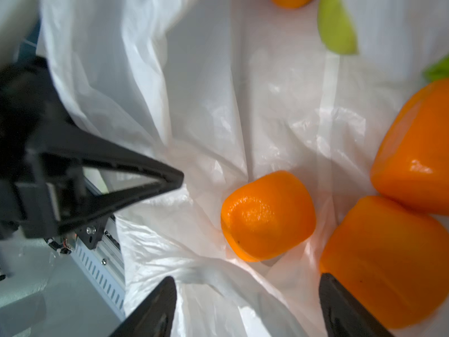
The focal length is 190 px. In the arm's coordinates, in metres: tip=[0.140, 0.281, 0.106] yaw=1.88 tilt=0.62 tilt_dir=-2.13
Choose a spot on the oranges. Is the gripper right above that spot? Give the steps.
Oranges: pixel (267, 215)
Going straight down, the gripper lands at: (269, 248)
Gap right in the picture: about 0.000 m
Gap up in the picture: about 0.023 m
Picture right, in the arm's axes = (cos(yaw), sin(yaw)) = (cos(1.88), sin(1.88)) = (-0.304, 0.953)
Picture up, in the arm's axes = (-sin(yaw), cos(yaw)) = (-0.953, -0.304)
Move = gap right * picture right + gap up * picture up = 0.000 * (-0.304, 0.953) + 0.023 * (-0.953, -0.304) = (-0.022, -0.007) m
Goal = tip + move = (0.140, 0.281) + (-0.022, -0.007) = (0.118, 0.274) m
Length of the move = sqrt((-0.022)^2 + (-0.007)^2) = 0.023 m
Lined up (within 0.02 m)? 0.023 >= 0.02, so no
